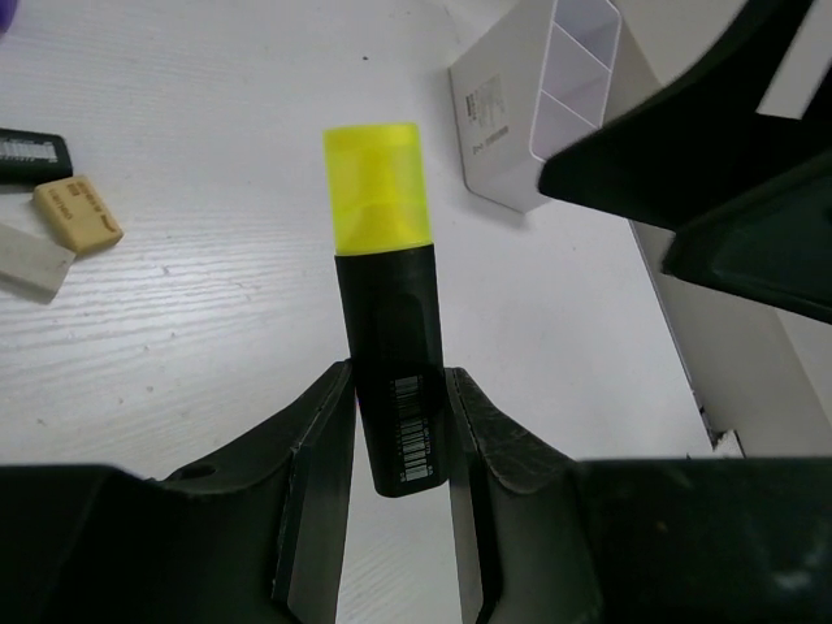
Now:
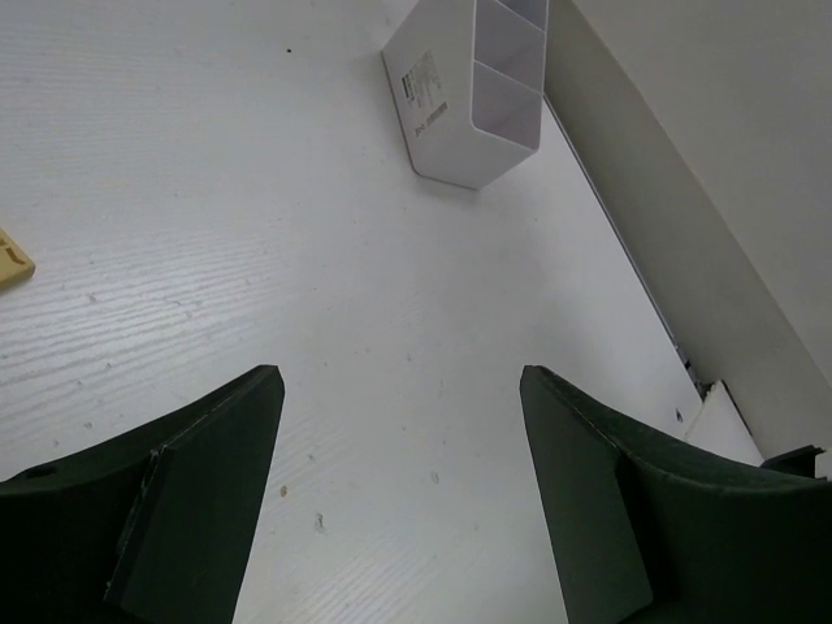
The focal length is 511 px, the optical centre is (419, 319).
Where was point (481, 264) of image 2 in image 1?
[518, 285]
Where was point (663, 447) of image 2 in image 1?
on the gripper
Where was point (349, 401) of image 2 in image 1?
hidden
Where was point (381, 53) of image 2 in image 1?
[448, 70]
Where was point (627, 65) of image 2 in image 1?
hidden
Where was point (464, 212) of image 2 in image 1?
[508, 233]
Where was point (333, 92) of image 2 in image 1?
[401, 103]
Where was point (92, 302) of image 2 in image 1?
[166, 274]
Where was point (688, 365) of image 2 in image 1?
[702, 411]
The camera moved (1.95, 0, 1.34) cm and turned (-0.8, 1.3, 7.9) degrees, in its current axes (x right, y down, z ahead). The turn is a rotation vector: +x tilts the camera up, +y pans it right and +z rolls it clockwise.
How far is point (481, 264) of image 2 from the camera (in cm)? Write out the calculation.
Same point in image 1: (518, 285)
Lens distortion: small
With the camera's turn undone = (518, 285) rotated by (0.8, -1.3, -7.9) degrees = (500, 266)
Parallax in x = 500 - 481 = 19 px
Pixels from centre = 500 - 419 = 81 px
Depth = (focal length * move right - pixels from centre * move ahead) / parallax = (511 * 1.95 - 81 * 1.34) / 19 = (996.45 - 108.54) / 19 = 887.91 / 19 = 46.7 cm
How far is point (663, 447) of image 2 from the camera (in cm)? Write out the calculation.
Same point in image 1: it moves with the camera, so can't triangulate
Estimated depth ≈ 8.4 cm
